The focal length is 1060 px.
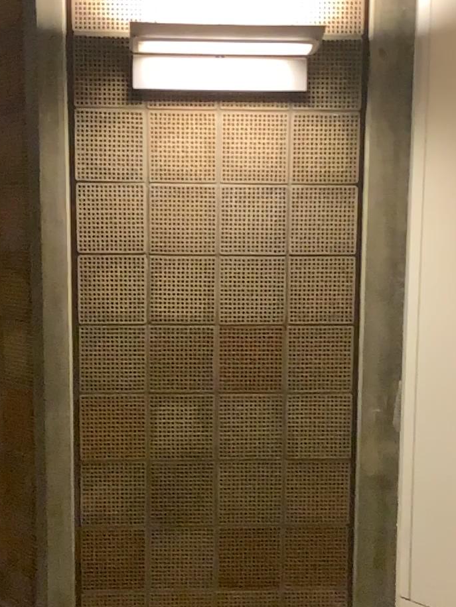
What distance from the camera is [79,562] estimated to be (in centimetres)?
386

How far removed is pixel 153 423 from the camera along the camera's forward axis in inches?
151

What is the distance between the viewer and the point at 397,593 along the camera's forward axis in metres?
3.90

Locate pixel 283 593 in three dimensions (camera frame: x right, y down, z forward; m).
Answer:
(0.21, 1.09, 3.93)

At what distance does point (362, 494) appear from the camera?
12.8 ft

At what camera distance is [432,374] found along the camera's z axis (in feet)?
12.4

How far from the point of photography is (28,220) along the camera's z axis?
3809 millimetres

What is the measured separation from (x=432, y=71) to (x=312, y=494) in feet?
5.14

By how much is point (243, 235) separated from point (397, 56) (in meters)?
0.82

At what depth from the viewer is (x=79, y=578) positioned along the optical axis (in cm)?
387

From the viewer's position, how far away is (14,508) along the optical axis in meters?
4.02

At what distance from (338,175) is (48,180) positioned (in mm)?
1023

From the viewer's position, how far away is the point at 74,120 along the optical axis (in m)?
3.73

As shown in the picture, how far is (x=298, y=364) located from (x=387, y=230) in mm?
579

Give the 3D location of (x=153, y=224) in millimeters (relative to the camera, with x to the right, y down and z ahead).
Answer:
(-265, -277, 3786)

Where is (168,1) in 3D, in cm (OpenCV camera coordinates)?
(-21, -104, 372)
